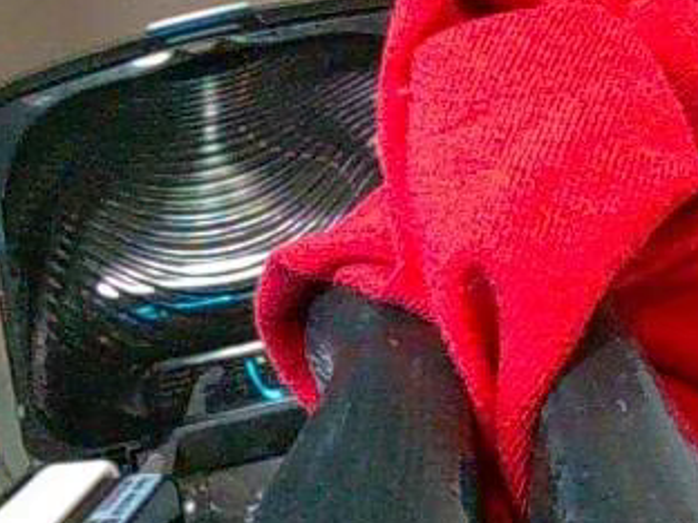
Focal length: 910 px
camera depth of the surface at 493,472 - 6.8 cm.
more distant: the surface at 390,132 or the surface at 83,486 - The surface at 83,486.
depth of the surface at 86,398 - 88.8 cm.
